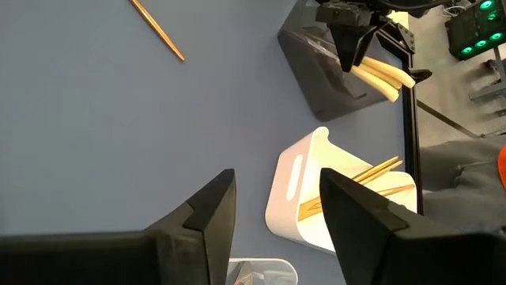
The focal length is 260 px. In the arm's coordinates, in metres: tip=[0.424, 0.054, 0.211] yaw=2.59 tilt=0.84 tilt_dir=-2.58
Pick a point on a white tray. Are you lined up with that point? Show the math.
White tray: at (294, 230)
Spot straight below the gripper: (178, 220)
Error right in the image ~ 0.108 m
Error up in the image ~ -0.011 m
Image right, in the arm's axes = (cos(yaw), sin(yaw)) = (cos(2.59), sin(2.59)) = (-0.852, 0.524)
Image up, in the arm's axes = (-sin(yaw), cos(yaw)) = (-0.524, -0.852)
Move = error right * image right + error up * image up = 0.108 * (-0.852, 0.524) + (-0.011) * (-0.524, -0.852) = (-0.086, 0.066) m
New position = tip + move = (0.424, 0.054) + (-0.086, 0.066) = (0.338, 0.120) m
Distance to move = sqrt((-0.086)**2 + 0.066**2) = 0.108 m
Lined up (within 0.02 m)? 0.108 >= 0.02, so no
